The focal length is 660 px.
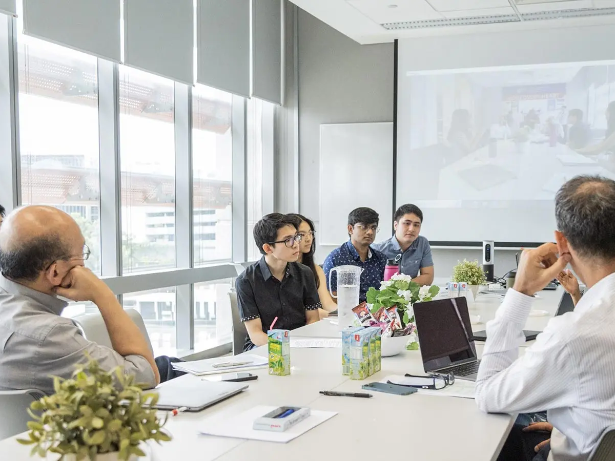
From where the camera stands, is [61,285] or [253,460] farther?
[61,285]

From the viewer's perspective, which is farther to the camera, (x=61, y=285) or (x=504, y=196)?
(x=504, y=196)

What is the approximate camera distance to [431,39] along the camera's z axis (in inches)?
262

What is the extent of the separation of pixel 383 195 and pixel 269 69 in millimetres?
1764

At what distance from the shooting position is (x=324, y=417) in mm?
1789

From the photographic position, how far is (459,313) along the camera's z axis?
2489 millimetres

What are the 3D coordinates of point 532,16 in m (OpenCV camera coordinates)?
(2.02, -1.93, 5.88)

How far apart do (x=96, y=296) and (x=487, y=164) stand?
5198 millimetres

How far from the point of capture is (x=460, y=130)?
659cm

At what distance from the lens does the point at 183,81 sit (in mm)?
5537

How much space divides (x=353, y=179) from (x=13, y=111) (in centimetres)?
372

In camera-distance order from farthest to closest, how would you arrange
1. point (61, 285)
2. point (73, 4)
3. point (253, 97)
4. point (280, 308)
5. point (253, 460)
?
point (253, 97), point (73, 4), point (280, 308), point (61, 285), point (253, 460)

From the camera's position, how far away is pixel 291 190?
7417 mm

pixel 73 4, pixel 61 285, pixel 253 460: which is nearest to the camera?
pixel 253 460

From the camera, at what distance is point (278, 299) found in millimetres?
3463

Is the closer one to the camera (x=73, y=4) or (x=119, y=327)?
(x=119, y=327)

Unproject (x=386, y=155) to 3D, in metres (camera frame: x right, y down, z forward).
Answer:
(0.83, -0.78, 6.94)

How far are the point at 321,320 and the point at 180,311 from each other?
268 cm

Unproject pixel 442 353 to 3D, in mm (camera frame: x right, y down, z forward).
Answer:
(478, 436, 2341)

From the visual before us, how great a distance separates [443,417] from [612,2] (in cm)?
489

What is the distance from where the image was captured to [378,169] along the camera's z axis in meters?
6.97

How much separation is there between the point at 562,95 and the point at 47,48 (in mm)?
4511

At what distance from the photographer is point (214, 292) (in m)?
6.40
